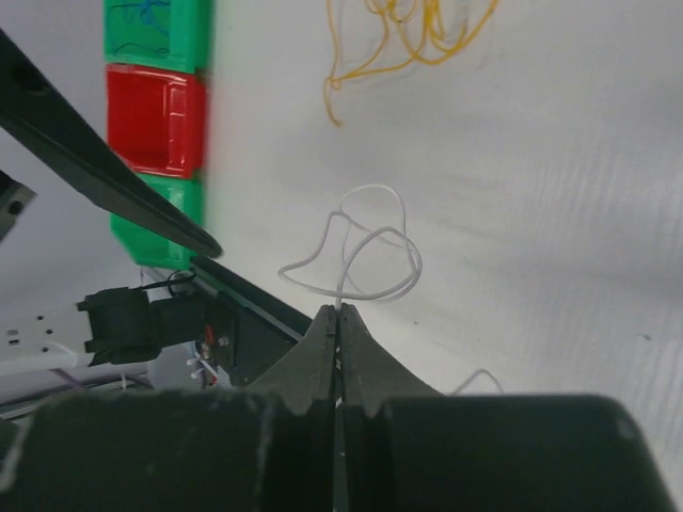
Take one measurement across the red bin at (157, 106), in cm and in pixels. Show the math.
True span ~ 11.7 cm
Opposite edges: (152, 172), (157, 69)
Span in pixels = sqrt((157 - 152)**2 + (172 - 69)**2) = 103 px
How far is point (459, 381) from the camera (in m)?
0.263
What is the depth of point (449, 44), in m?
0.245
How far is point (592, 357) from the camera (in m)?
0.201
